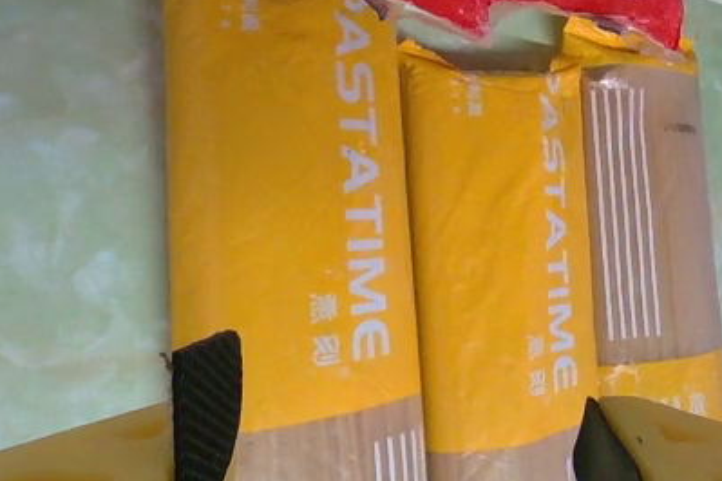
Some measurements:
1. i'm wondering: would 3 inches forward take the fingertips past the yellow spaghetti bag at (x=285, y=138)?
no
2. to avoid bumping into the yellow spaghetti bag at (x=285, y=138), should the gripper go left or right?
right
